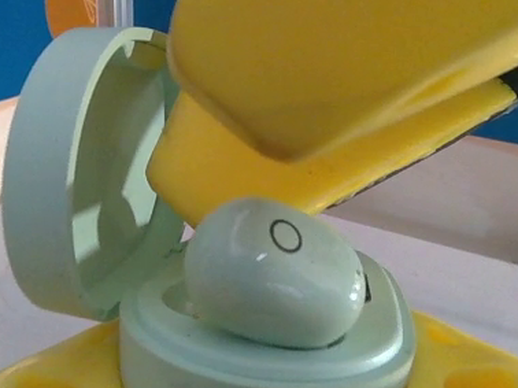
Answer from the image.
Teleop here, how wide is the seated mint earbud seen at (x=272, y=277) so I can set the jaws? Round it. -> 1 in
